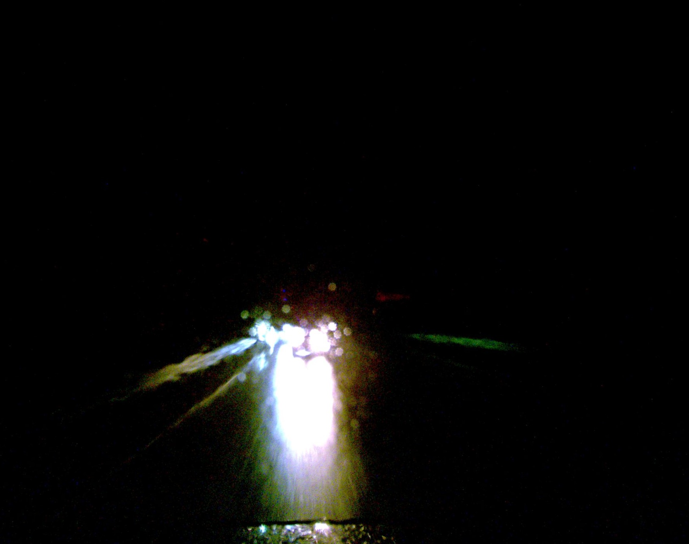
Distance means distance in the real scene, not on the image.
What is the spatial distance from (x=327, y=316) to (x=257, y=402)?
40.5ft

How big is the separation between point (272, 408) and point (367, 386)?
317 cm

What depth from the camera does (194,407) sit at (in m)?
7.31

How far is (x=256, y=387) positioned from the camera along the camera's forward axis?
9839 mm

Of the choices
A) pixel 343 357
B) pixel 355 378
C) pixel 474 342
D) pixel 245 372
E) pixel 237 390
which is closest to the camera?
pixel 237 390

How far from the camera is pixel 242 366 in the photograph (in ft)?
47.9

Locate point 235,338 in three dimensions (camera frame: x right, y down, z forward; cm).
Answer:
(-1173, 707, 4059)

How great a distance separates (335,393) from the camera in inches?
351

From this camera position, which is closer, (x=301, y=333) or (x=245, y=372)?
(x=245, y=372)

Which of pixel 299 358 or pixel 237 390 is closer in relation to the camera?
pixel 237 390

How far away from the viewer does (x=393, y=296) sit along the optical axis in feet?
245

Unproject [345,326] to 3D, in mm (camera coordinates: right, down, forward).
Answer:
(241, 10294, 73954)

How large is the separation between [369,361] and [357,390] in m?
6.49

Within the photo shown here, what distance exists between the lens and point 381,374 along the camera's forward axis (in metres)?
11.8

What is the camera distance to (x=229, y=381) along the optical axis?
10789 mm

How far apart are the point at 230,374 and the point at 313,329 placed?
10.1m

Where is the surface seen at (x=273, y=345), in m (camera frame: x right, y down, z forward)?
(-5.48, 5.65, 29.54)

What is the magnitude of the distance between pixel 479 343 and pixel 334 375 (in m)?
6.31

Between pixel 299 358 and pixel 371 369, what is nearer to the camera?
pixel 371 369

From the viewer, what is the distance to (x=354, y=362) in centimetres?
1593

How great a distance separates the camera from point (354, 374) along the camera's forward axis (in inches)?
474

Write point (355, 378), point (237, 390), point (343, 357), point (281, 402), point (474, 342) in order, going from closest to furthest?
point (281, 402)
point (237, 390)
point (355, 378)
point (474, 342)
point (343, 357)

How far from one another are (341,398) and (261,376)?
178 inches
